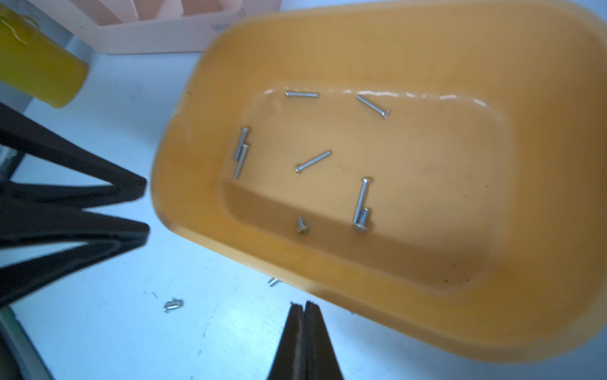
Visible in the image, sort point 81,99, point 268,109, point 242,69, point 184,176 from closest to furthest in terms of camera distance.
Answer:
point 184,176 < point 242,69 < point 268,109 < point 81,99

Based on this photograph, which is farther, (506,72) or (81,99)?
(81,99)

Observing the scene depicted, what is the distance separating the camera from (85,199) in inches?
4.40

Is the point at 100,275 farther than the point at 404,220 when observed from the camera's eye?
Yes

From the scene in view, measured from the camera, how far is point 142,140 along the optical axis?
27.4 cm

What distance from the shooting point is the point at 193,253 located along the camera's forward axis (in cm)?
20.7

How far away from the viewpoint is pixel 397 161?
0.573 feet

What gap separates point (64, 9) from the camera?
27.8 cm

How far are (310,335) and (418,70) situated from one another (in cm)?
17.5

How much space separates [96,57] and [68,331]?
0.392 m

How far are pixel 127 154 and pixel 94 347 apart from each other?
196mm

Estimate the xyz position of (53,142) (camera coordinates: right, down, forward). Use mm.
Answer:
(-105, -18, 90)

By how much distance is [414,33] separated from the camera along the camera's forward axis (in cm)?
14.4

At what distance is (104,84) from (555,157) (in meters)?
0.509

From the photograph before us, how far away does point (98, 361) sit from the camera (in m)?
0.207

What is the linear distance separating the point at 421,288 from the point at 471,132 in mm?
110

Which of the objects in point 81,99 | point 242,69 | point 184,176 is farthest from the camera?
point 81,99

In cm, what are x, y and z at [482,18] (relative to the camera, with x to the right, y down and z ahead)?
(9.9, -8.9, 12.6)

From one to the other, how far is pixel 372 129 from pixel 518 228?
11.0 cm

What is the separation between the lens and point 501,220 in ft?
0.476

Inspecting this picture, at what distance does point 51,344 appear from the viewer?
23.1 cm

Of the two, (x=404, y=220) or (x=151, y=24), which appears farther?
(x=151, y=24)

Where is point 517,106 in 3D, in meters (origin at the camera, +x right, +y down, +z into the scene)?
(0.137, -0.050, 0.147)
